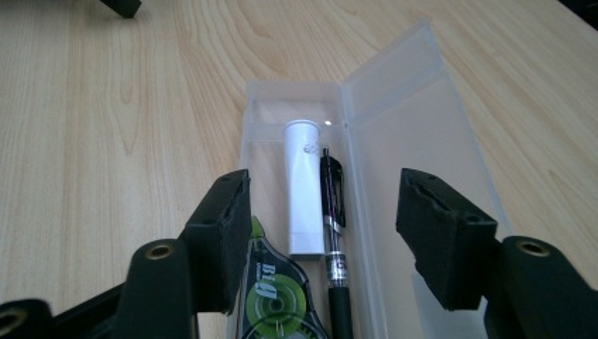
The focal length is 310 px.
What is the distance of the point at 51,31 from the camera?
0.275 meters

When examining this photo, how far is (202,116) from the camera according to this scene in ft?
0.776

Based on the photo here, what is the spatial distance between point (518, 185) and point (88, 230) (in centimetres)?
29.3

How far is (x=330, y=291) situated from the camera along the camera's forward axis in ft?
0.550

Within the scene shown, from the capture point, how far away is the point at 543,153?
0.239 metres

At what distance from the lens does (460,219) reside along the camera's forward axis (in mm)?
70

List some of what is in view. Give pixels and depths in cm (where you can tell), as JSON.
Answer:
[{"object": "green correction-tape dispenser", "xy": [278, 295], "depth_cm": 15.9}, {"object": "clear plastic pencil case", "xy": [411, 106]}, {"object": "black pen", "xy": [334, 228], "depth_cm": 18.5}, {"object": "white tube", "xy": [303, 188], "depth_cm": 18.7}]

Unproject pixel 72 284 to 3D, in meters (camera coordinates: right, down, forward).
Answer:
(-0.126, 0.064, 0.170)

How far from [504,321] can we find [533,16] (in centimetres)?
40.7

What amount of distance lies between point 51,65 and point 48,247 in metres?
0.164

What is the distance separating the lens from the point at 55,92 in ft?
0.785

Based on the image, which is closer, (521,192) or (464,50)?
(521,192)

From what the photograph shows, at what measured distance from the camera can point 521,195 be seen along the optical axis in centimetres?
21.8

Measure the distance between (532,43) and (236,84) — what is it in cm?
30.5

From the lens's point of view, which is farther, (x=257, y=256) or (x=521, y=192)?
(x=521, y=192)

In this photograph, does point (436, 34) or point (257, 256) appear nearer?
point (257, 256)

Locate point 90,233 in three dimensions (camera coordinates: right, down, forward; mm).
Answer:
(-126, 38, 185)

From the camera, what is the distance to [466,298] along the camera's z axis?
0.074 metres
